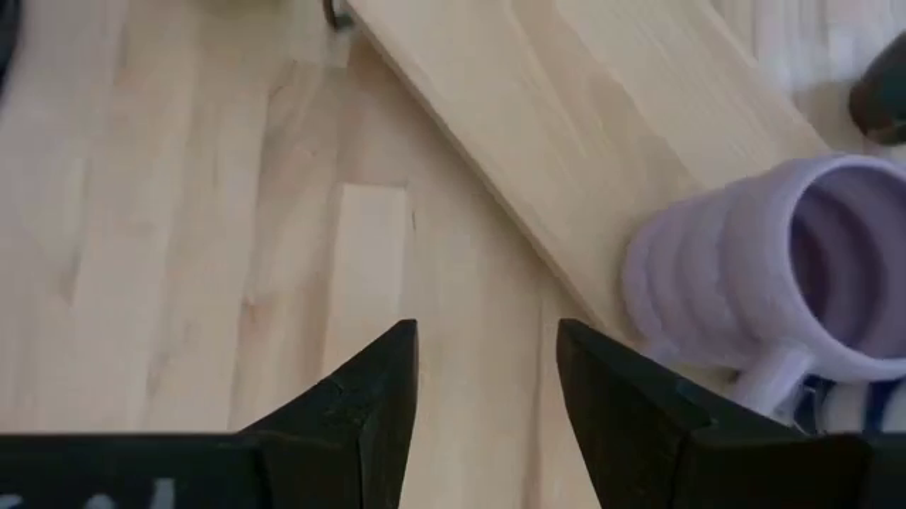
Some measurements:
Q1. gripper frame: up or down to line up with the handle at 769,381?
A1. Down

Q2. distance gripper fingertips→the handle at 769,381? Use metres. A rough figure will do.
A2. Around 0.12 m

